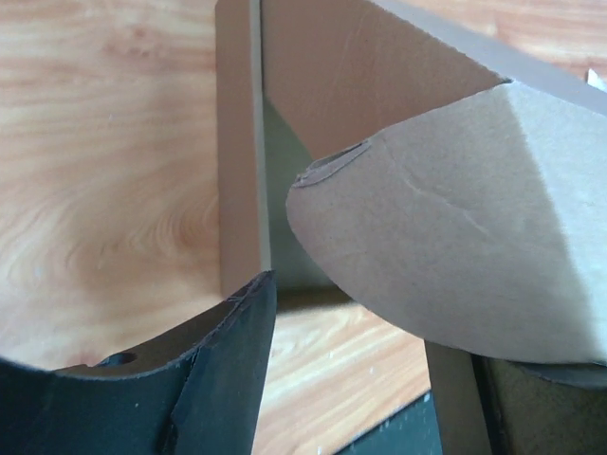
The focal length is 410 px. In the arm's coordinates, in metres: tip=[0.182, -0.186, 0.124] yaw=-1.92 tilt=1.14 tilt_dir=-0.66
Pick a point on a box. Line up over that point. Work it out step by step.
Box: pixel (473, 237)
Going straight down, the gripper lands at: (240, 284)
Offset right in the image ≈ -0.023 m, after correcting for the viewing angle (in raw pixels, the point is right of the landing spot)
Offset up in the image ≈ 0.005 m
Image right, in the arm's axes = (cos(yaw), sin(yaw)) = (cos(-1.92), sin(-1.92)) = (-0.342, -0.940)
Image up, in the arm's axes = (-sin(yaw), cos(yaw)) = (0.940, -0.342)
Move = offset right * image right + offset up * image up = -0.023 * (-0.342, -0.940) + 0.005 * (0.940, -0.342) = (0.013, 0.020) m
New position = tip + move = (0.182, -0.186) + (0.013, 0.020) = (0.195, -0.166) m
Length of the move = sqrt(0.013^2 + 0.020^2) = 0.024 m
Already lined up (within 0.02 m)? 0.024 >= 0.02, so no
